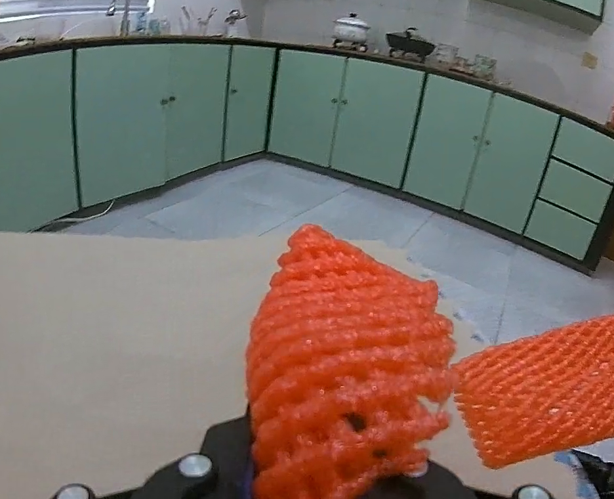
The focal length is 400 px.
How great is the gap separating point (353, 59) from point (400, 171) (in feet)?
2.348

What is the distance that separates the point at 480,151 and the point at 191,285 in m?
1.994

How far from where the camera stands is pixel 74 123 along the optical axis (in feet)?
4.581

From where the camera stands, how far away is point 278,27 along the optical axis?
2887mm

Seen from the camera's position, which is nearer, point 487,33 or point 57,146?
point 57,146

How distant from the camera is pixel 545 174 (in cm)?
184.0

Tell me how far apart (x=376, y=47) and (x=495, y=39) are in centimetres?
81.5

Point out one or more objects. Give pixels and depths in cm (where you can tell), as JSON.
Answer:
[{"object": "beige table", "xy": [39, 362], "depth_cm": 26.5}, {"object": "crumpled orange foam net", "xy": [342, 388]}]

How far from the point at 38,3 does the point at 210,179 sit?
1.428 meters

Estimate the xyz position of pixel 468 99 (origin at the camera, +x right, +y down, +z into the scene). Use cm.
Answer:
(84.8, -81.3, 192.4)

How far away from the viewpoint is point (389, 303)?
0.326 feet

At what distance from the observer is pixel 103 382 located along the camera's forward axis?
26.2 cm

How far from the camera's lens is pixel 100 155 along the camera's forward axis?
61.83 inches

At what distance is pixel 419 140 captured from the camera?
7.060 ft

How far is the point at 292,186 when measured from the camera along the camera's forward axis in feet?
7.480

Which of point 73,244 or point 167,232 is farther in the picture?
point 167,232

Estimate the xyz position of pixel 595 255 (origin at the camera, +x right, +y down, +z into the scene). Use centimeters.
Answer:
(157.8, -1.6, 180.8)

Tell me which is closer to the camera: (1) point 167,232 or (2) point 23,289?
(2) point 23,289
